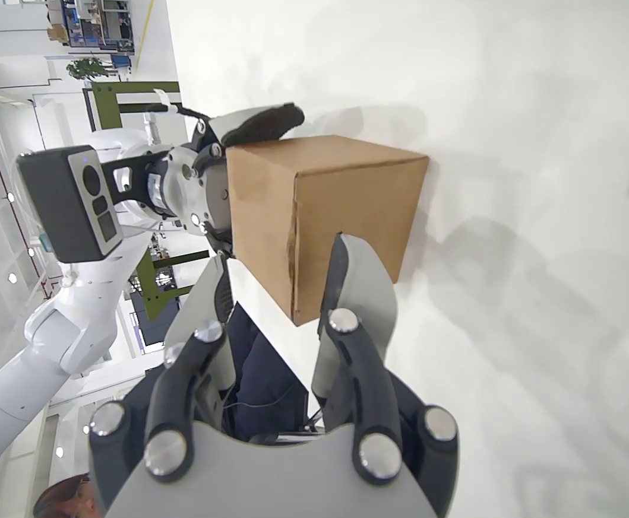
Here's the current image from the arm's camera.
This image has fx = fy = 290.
Report the depth value at the closed brown carton located at column 329, row 194.

131 millimeters.

The surface at column 117, row 16 and the closed brown carton located at column 329, row 194: distance?

5894 millimeters.

Depth to the surface at column 528, row 315, please.

131 millimeters.

How far from the camera would you say the surface at column 268, row 0 is?

227 millimeters.

What's the distance to the surface at column 558, row 68 from the camera position?

99 millimeters.

